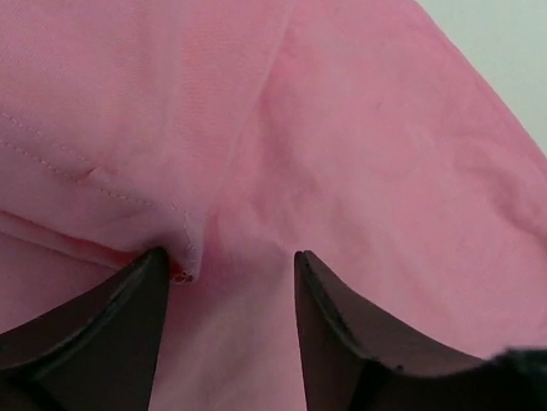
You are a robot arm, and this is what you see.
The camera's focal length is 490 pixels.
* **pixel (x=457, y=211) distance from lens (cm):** 22.4
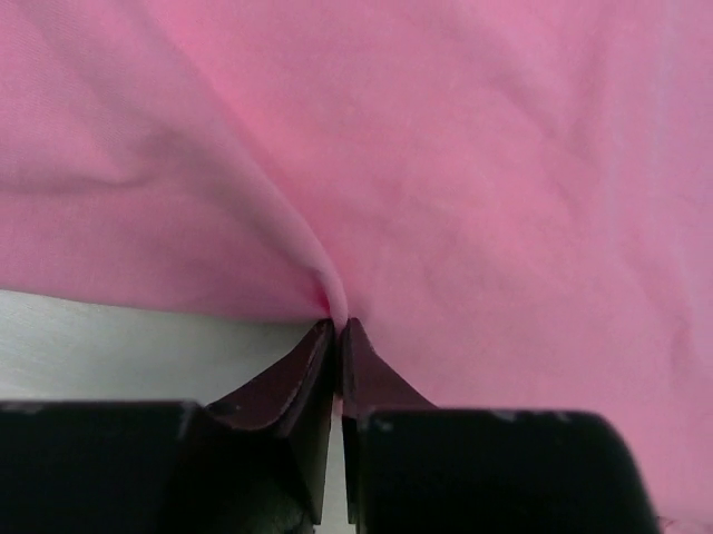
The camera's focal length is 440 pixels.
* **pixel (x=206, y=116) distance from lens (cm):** 12.1
